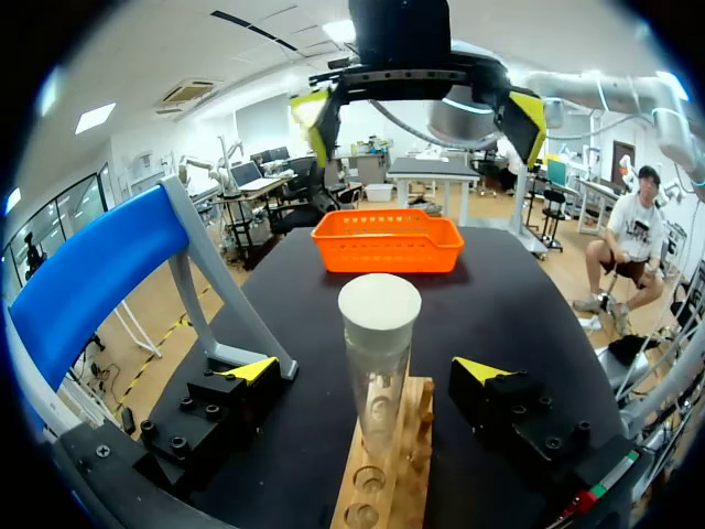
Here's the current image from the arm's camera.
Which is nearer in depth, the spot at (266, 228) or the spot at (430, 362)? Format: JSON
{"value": "spot at (430, 362)"}
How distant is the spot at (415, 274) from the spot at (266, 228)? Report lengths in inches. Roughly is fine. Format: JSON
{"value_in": 92}
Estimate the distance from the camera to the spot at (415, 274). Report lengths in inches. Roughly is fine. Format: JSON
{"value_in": 18}
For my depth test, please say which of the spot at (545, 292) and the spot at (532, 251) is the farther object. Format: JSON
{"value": "spot at (532, 251)"}
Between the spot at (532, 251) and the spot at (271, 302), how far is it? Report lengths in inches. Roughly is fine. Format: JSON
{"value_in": 89}
